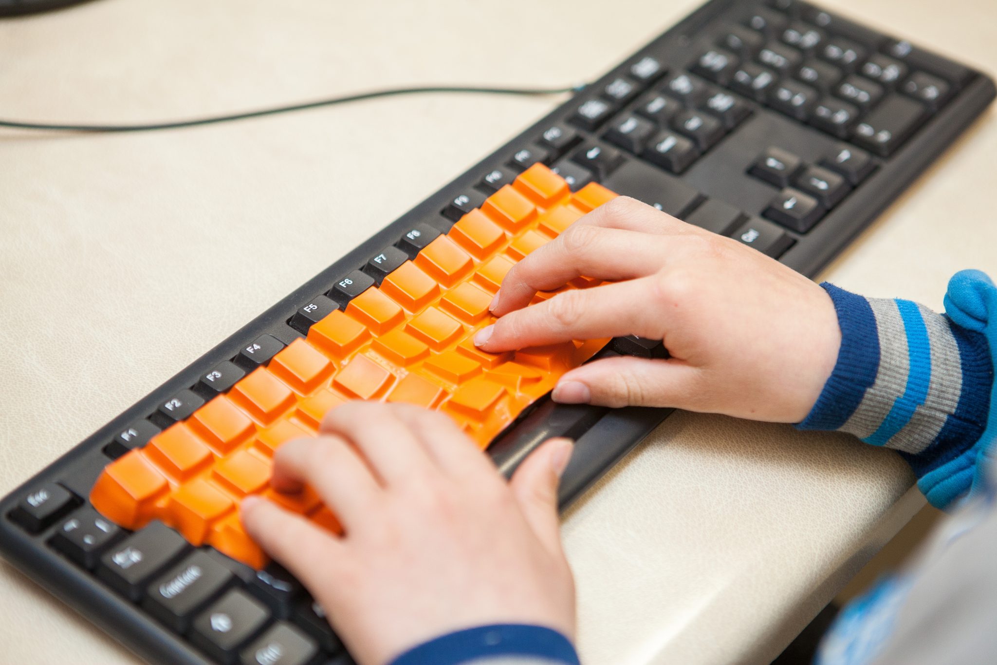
Of the black key at <654, 188> and the orange keycap at <129, 490>, the one with the larger depth is the black key.
Tip to tip, the black key at <654, 188> measures about 3.7 cm.
To grasp the orange keycap at <129, 490>, the gripper must open about 2.0 cm.
Measured end to end, the orange key overlay is approximately 20.6 cm.
